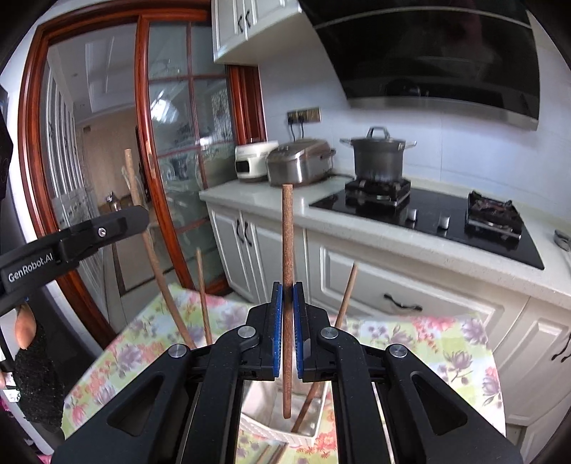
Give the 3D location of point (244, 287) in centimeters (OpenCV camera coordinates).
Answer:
(-26.3, 31.9, 132.5)

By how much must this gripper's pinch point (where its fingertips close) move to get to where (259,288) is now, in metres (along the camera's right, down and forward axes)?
(-0.147, 0.247, 1.043)

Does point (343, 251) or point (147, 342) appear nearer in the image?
point (147, 342)

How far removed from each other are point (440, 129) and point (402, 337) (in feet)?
2.891

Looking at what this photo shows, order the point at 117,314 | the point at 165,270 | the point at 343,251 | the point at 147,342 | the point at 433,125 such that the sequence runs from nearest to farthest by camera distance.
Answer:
the point at 147,342 → the point at 343,251 → the point at 433,125 → the point at 117,314 → the point at 165,270

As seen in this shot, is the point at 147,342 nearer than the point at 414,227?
Yes

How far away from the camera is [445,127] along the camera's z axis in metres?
0.690

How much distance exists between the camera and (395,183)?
0.692 meters

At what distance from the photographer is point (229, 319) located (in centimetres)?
44.2

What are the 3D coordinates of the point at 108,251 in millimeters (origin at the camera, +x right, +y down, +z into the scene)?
(-2745, 243, 2572)

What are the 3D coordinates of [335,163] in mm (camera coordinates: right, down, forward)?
(275, -411, 1186)

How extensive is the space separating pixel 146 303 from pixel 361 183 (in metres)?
1.835

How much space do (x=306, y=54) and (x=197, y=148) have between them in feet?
3.001

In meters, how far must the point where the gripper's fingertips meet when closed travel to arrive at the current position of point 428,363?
0.343

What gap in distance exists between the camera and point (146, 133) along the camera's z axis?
958mm

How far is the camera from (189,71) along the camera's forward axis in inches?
40.76

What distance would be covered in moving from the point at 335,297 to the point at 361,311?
115mm

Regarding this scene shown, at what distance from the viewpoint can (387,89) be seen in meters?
0.699

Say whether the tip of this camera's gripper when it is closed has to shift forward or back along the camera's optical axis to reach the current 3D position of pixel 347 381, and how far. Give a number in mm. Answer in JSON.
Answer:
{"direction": "back", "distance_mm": 74}

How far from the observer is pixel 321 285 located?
2.614 ft

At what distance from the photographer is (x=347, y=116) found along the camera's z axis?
3.319 feet

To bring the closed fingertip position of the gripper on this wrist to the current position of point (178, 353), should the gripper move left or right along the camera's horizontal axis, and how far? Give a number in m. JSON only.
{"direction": "left", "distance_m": 0.039}

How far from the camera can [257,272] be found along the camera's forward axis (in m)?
1.122

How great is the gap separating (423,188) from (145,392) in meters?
1.079

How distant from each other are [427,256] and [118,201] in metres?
5.958

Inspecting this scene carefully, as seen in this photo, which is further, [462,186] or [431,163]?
[431,163]

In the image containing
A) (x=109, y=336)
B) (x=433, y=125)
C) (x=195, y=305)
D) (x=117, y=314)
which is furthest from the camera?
(x=117, y=314)
